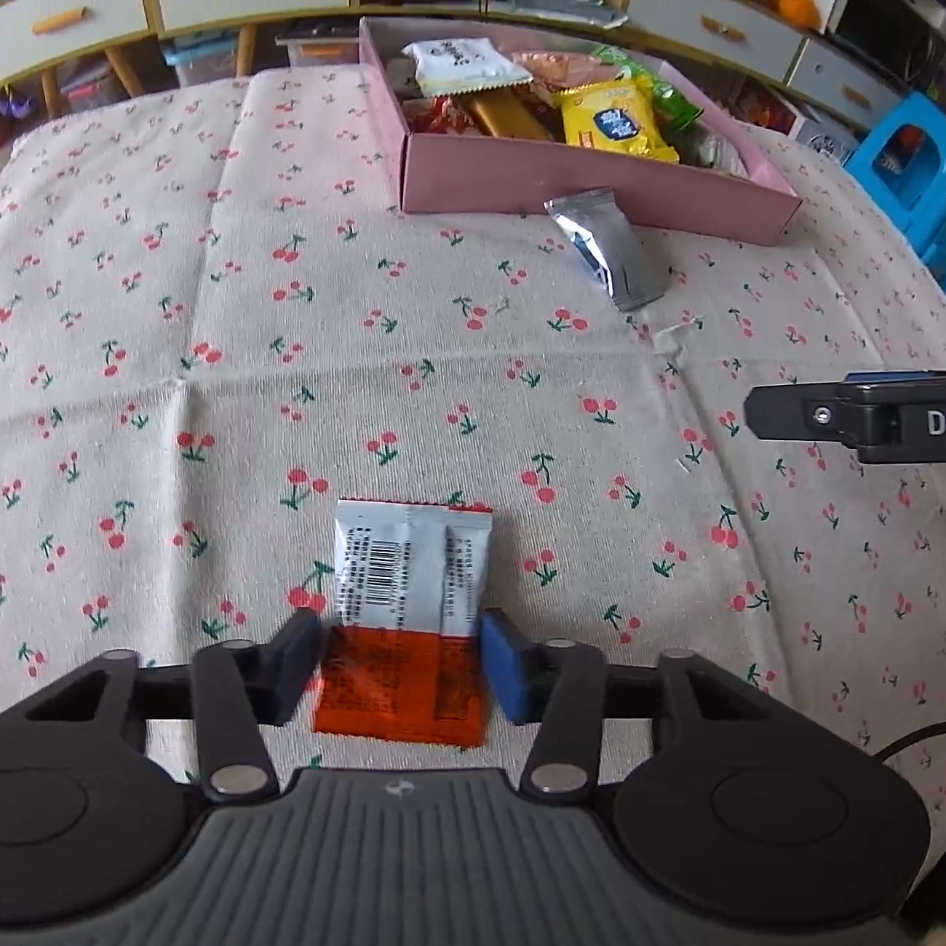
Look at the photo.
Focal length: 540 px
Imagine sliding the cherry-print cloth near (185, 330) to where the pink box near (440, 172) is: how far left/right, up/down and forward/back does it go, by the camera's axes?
10.6 centimetres to the right; 7.6 centimetres up; 0.7 centimetres forward.
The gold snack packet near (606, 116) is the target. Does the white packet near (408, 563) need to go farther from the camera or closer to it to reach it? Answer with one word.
Farther.
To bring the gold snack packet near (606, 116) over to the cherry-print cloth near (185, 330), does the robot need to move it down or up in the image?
Down.
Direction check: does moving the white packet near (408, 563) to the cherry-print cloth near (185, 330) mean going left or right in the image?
Left.
